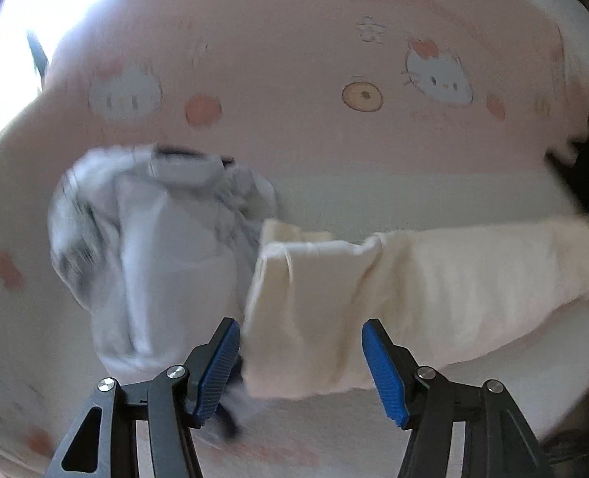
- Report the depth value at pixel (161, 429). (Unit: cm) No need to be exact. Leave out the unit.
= 4
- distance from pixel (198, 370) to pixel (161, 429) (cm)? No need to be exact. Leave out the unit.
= 3
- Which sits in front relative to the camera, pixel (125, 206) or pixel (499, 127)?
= pixel (125, 206)
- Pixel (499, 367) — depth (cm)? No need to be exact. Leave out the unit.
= 20
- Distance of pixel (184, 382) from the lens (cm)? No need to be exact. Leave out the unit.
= 7
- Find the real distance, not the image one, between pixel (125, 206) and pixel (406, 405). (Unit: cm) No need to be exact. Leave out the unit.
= 20
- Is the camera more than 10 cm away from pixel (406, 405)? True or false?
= false
